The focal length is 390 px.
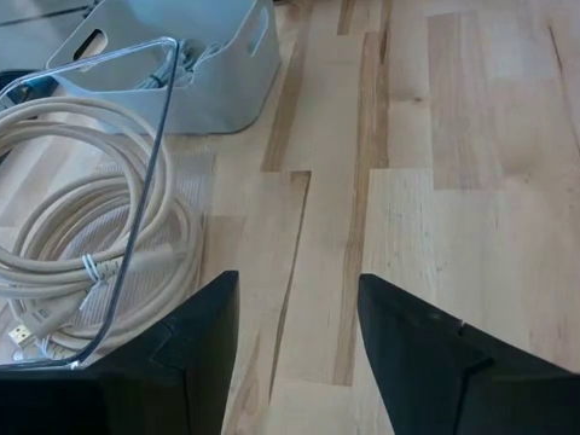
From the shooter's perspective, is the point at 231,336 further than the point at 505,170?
No

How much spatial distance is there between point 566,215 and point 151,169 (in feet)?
0.850

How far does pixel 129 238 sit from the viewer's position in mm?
238

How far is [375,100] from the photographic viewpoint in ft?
1.080

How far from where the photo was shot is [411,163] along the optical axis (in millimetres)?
284

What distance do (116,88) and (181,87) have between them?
5.93 inches

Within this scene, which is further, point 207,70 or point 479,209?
point 207,70

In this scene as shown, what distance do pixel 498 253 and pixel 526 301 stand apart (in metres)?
0.031

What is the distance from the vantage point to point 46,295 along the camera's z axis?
21.5 centimetres

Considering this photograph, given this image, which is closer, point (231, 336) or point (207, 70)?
point (231, 336)

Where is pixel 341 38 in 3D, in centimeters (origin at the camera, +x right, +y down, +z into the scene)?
(5.0, -17.7, 39.1)

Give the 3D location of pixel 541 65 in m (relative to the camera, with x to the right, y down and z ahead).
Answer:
(0.190, -0.115, 0.310)

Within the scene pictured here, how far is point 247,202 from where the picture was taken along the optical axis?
0.975ft

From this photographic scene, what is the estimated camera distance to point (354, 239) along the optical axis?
259 mm

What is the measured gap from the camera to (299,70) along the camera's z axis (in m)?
0.377

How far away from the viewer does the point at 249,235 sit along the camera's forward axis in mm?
279

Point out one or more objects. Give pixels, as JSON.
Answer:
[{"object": "coiled beige cable", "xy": [42, 207]}]

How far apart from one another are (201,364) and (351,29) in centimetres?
39.8
